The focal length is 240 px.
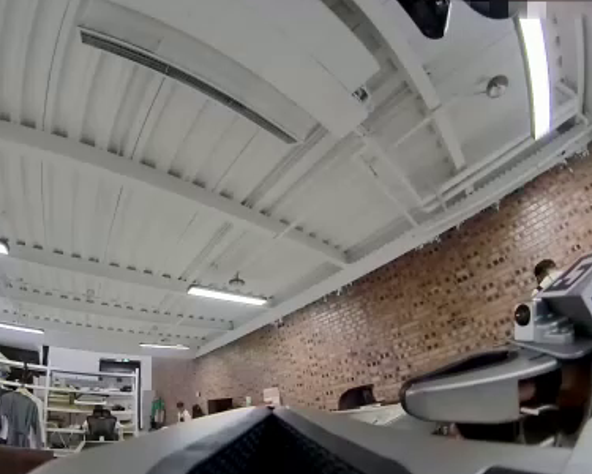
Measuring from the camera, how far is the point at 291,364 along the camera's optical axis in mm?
3278

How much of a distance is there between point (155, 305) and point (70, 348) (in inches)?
81.94

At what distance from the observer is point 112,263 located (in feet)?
7.873

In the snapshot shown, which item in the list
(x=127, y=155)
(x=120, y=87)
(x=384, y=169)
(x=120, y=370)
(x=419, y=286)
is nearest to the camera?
(x=120, y=87)

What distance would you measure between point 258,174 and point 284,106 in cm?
77.6

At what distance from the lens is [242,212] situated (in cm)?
222.6

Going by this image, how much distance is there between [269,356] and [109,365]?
9.854ft

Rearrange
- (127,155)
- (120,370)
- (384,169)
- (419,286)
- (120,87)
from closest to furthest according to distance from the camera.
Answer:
(120,87)
(127,155)
(384,169)
(419,286)
(120,370)

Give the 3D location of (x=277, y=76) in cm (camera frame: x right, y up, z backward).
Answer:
(-7.2, 84.1, -118.6)

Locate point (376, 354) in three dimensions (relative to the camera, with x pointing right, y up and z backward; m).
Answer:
(1.004, -1.350, -2.591)

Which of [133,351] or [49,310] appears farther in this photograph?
[133,351]

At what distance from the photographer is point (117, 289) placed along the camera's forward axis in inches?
110.38

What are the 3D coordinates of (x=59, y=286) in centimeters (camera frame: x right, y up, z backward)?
(-338.7, -53.8, -238.2)

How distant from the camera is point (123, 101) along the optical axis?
1276mm

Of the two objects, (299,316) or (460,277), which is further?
(299,316)

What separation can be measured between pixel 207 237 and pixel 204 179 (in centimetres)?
76.7

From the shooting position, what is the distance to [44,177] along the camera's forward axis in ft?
4.485

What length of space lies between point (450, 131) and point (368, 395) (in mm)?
2095

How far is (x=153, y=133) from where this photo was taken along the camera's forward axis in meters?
1.522

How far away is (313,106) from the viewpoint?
136.6cm

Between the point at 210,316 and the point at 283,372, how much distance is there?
5.630 feet

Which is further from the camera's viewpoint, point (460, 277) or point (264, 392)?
point (264, 392)

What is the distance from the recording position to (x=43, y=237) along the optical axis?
5.777 feet
